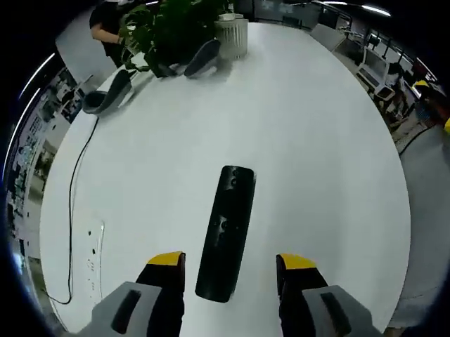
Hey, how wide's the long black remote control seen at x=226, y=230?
approx. 4.1 cm

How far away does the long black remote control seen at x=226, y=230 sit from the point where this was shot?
approx. 14.5 cm

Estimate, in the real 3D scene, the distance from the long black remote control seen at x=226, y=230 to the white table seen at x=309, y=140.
approx. 16.9 cm

